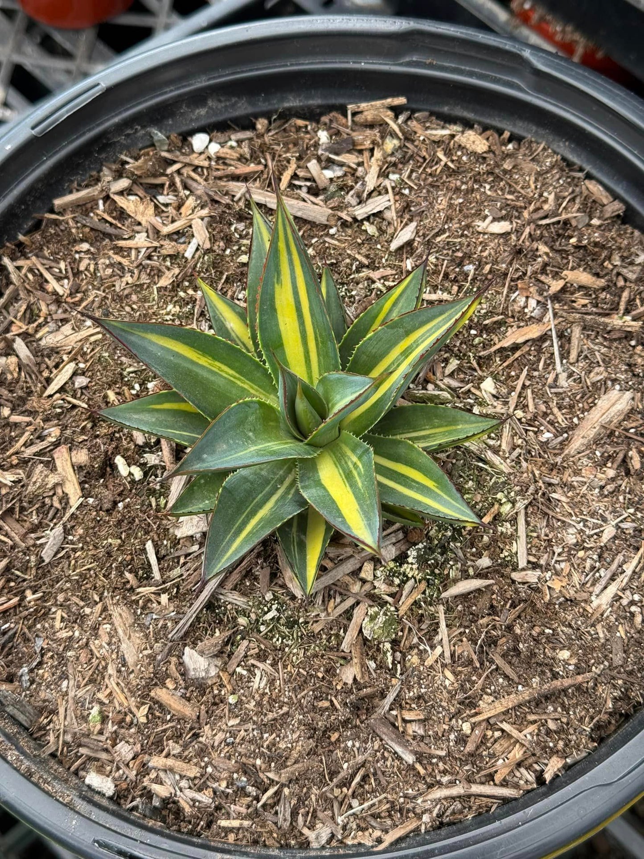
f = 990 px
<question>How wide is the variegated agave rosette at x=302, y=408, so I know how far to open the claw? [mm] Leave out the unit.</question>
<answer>150</answer>
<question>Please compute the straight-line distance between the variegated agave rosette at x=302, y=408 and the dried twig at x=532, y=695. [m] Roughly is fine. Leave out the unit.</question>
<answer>0.15</answer>
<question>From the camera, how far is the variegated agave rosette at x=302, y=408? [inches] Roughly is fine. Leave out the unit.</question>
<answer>13</answer>
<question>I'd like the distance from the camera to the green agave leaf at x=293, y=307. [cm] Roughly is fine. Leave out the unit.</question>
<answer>35</answer>
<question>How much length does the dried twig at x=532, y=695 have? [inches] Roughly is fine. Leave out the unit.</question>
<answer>2</answer>
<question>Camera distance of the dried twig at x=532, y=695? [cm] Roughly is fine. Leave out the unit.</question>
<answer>39</answer>
